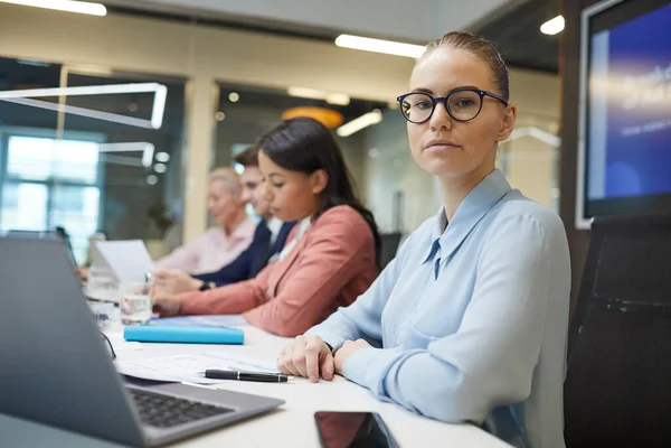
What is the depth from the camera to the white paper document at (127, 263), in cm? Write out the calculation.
Opposite edges: (94, 243), (152, 269)
Physical span across the line of sight ≈ 25.6 cm
Span in pixels = sqrt((152 - 94)^2 + (269 - 243)^2) = 64 px
Focal length ≈ 620 px
Depth = focal length * physical span / span in pixels = 620 * 25.6 / 64 = 248.0 cm
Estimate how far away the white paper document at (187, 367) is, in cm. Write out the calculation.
Opposite edges: (118, 368), (277, 368)
Physical span across the line of sight ≈ 27.6 cm
Span in pixels = 277 - 118 = 159 px
Depth = focal length * physical span / span in pixels = 620 * 27.6 / 159 = 107.6 cm
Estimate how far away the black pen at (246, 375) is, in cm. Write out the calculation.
Opposite edges: (204, 373), (288, 378)
Physical span across the line of sight ≈ 13.6 cm
Span in pixels = sqrt((288 - 204)^2 + (378 - 373)^2) = 84 px
Depth = focal length * physical span / span in pixels = 620 * 13.6 / 84 = 100.4 cm
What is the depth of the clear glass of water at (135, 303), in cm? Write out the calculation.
Opposite edges: (135, 282), (135, 323)
Physical span across the line of sight ≈ 11.5 cm
Span in pixels = 323 - 282 = 41 px
Depth = focal length * physical span / span in pixels = 620 * 11.5 / 41 = 173.9 cm
